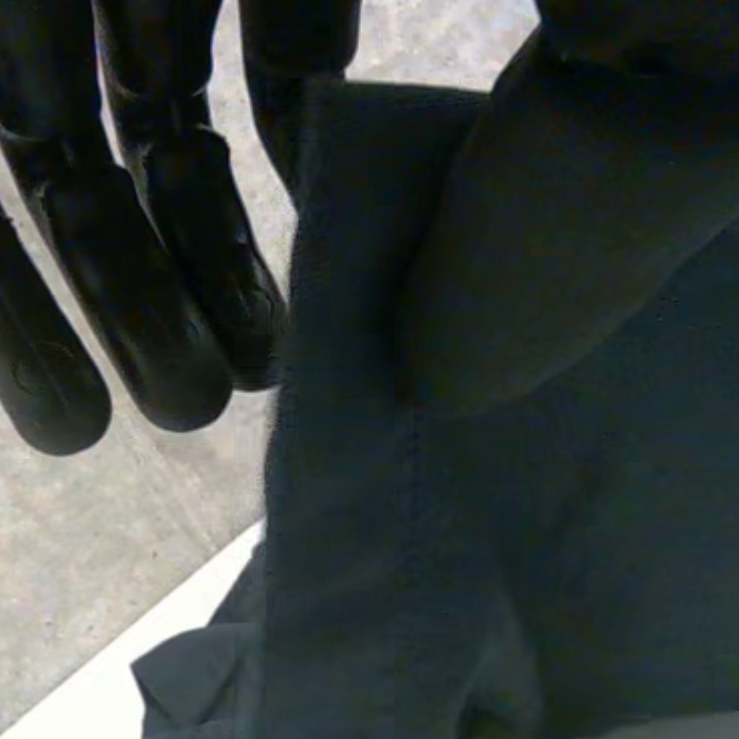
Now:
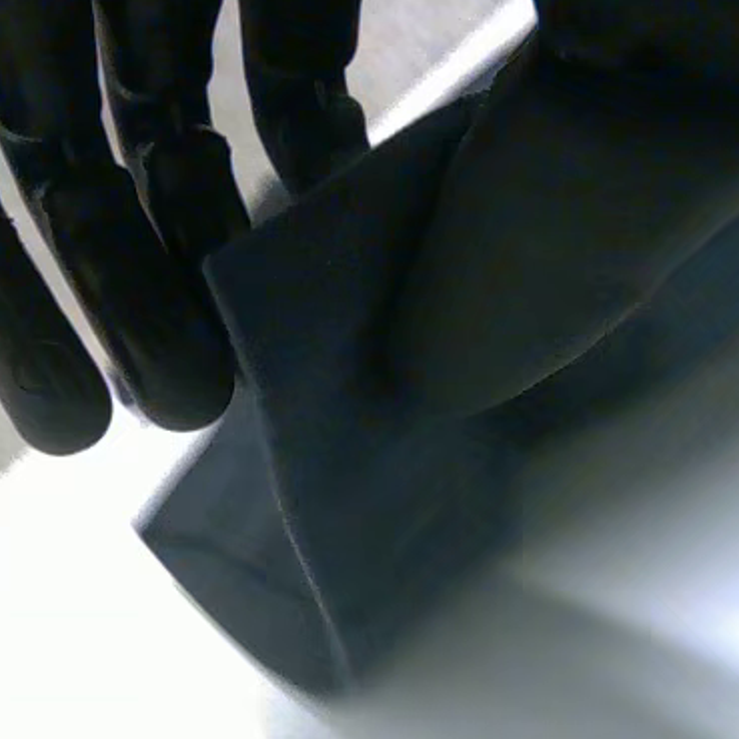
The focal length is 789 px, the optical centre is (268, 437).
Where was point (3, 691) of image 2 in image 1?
out of view
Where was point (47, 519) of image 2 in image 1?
out of view
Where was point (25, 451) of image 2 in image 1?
[19, 715]
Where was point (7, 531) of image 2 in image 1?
out of view
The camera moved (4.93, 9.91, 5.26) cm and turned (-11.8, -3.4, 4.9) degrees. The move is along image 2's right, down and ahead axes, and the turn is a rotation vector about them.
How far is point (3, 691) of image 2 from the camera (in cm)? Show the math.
In image 1: out of view, so can't triangulate
Depth ≈ 34.9 cm
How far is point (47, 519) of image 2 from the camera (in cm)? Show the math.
In image 1: out of view, so can't triangulate
Depth ≈ 48.7 cm
